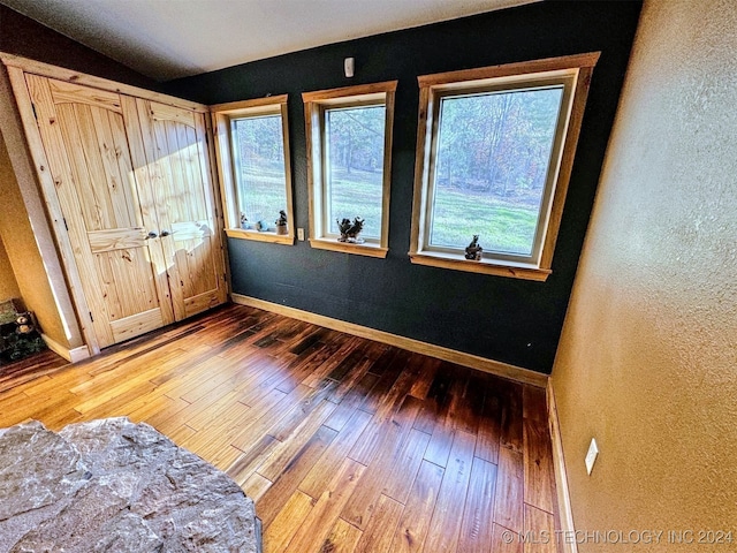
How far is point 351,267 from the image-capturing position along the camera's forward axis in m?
2.77

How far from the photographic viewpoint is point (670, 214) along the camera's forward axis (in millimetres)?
906

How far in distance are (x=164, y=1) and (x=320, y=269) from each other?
2.26m

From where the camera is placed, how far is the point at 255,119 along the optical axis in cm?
298

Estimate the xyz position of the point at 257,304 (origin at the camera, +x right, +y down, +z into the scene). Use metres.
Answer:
(-1.33, 0.34, 3.47)

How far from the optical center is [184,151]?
2869 mm

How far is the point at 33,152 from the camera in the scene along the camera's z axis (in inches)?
78.7

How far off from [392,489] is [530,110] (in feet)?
7.96

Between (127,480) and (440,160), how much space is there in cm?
258

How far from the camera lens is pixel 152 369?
2.30 meters

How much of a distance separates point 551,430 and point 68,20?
4.60 m

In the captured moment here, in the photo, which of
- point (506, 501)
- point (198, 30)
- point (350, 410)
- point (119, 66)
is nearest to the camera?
point (506, 501)

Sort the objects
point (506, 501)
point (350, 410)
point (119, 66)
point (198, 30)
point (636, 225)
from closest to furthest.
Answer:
point (636, 225)
point (506, 501)
point (350, 410)
point (198, 30)
point (119, 66)

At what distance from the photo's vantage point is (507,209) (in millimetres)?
2135

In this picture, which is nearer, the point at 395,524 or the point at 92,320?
the point at 395,524

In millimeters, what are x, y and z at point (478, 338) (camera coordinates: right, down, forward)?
(893, 500, 2352)

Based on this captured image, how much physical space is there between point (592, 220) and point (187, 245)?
350 centimetres

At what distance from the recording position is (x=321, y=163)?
2713mm

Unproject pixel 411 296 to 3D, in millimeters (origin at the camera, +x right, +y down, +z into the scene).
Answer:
(381, 178, 2555)

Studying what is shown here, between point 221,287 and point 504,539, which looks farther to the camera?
point 221,287

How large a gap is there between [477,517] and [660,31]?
2.26m

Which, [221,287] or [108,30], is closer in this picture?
[108,30]

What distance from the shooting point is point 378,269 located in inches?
104
